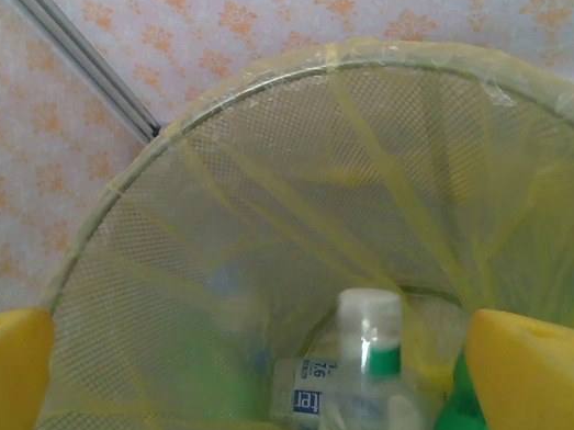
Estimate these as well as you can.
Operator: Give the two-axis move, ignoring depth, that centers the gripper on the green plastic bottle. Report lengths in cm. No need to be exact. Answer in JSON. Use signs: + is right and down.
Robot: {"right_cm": 13, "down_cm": 20}
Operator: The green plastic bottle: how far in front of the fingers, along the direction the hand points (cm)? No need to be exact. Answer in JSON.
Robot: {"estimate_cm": 11}
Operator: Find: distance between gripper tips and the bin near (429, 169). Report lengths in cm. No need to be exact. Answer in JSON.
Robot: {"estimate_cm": 20}
